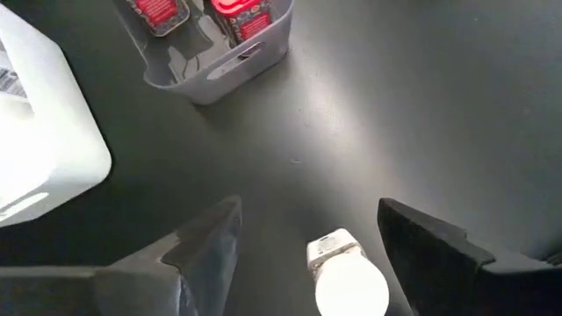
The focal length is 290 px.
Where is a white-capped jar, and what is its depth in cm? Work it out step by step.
Pixel: (348, 280)
Opposite edges: (314, 282), (377, 268)
Size in pixels = √((377 - 314)² + (282 - 268)²) = 65 px
Physical size ≈ 4.0 cm
Depth = focal length × physical size / size in pixels = 290 × 4.0 / 65 = 17.8 cm
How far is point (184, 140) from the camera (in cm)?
31.2
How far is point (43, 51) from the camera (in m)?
0.282
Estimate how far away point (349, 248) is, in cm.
22.7
